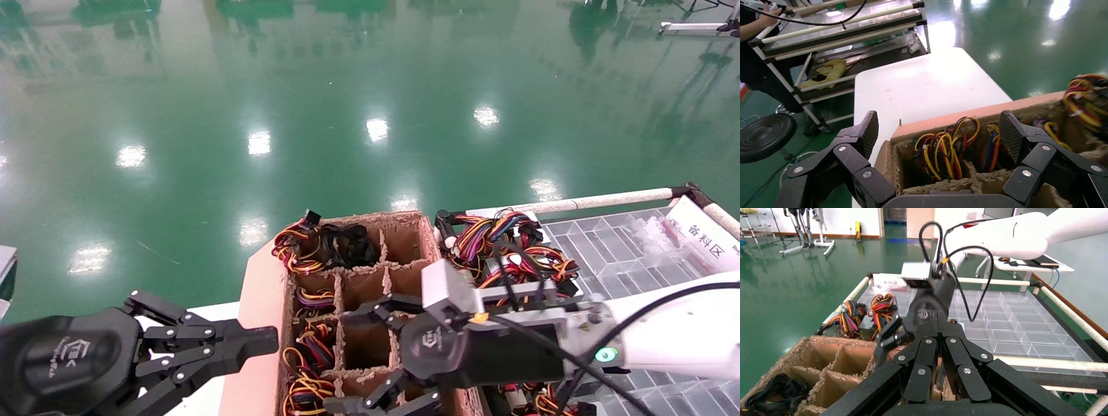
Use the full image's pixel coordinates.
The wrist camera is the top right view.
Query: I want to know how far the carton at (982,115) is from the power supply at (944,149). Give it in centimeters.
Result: 8.6cm
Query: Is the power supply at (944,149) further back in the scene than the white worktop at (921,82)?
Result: no
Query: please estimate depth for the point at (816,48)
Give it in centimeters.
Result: 121.7cm
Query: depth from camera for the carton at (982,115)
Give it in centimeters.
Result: 28.7cm
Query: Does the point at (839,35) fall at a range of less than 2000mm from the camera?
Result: yes
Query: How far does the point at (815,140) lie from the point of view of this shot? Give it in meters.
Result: 1.739m
